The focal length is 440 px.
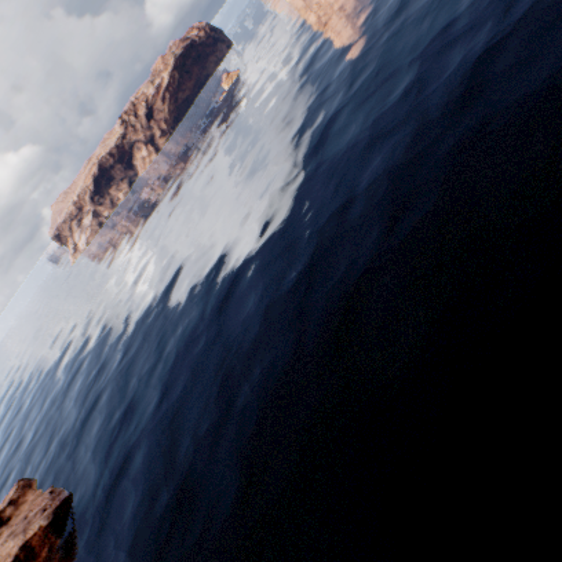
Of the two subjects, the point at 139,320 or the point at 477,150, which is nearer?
the point at 477,150

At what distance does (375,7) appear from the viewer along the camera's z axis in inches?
2430

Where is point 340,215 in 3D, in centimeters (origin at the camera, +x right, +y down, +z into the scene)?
(507, -530, 3668)

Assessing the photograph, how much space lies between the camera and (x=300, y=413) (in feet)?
86.8

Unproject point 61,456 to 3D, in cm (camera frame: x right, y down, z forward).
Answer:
(-2785, 2271, 5828)

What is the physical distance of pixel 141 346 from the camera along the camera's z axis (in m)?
58.3

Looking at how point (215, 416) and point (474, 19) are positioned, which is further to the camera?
point (474, 19)

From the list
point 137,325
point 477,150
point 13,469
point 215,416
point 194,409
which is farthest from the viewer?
point 13,469

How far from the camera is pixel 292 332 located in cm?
3230

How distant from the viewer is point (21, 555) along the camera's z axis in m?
42.6

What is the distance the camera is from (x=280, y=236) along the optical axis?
1725 inches

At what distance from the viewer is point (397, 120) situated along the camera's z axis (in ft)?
126

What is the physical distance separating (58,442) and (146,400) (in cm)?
2466

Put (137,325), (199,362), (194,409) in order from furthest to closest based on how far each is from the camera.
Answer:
(137,325) → (199,362) → (194,409)

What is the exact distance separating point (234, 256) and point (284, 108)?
30.2 metres

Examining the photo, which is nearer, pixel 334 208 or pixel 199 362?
pixel 334 208

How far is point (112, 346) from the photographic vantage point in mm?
68978

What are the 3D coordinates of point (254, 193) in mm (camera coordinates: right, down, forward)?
(-3093, -10785, 57513)

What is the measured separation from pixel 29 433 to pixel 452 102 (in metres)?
82.4

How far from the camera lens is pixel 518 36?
1229 inches

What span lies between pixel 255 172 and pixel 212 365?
104 ft

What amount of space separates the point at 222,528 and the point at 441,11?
49.0 metres

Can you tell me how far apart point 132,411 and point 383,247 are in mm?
33501
